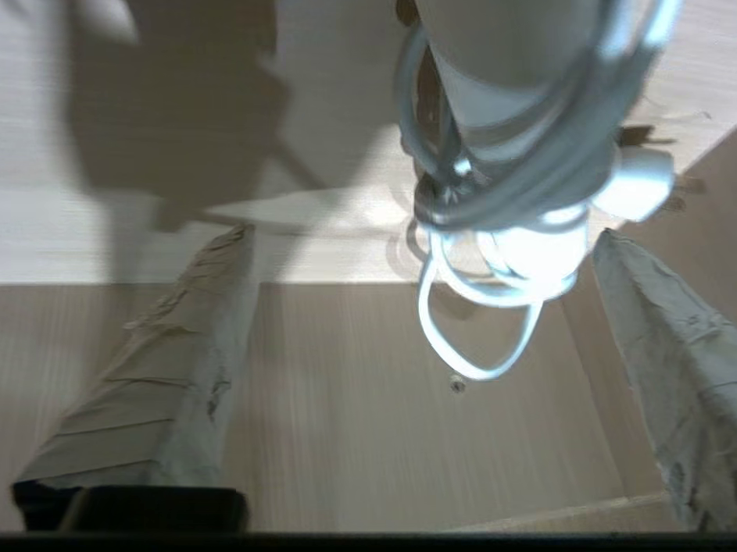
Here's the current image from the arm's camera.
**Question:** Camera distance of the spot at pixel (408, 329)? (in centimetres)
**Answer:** 25.1 cm

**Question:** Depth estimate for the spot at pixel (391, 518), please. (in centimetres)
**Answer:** 21.4 cm

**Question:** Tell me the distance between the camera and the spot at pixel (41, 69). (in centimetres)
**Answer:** 13.8 cm

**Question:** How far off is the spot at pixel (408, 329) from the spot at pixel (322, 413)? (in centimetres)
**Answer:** 6.0 cm

